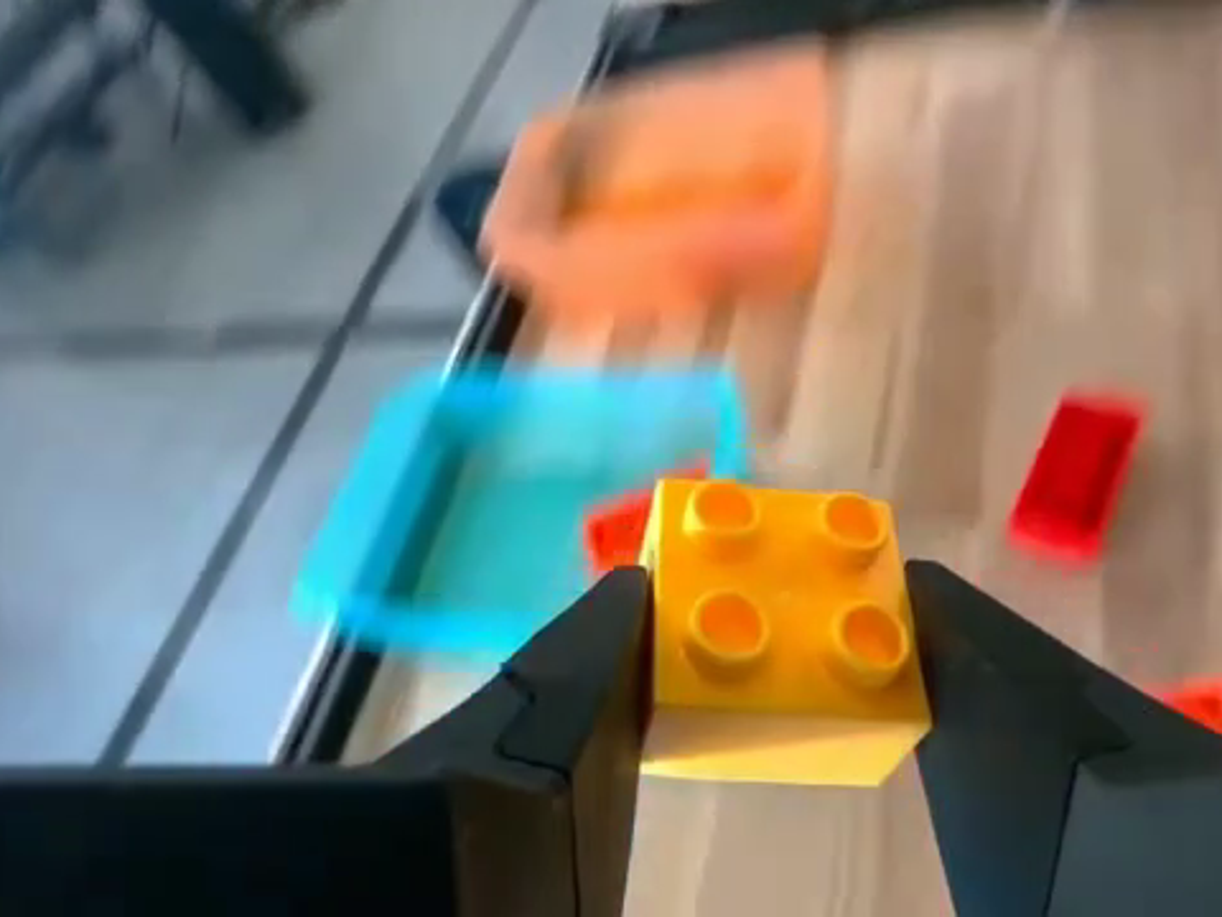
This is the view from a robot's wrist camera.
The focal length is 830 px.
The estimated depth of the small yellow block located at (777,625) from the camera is 9.1 centimeters.
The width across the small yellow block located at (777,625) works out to 2.9 centimeters.
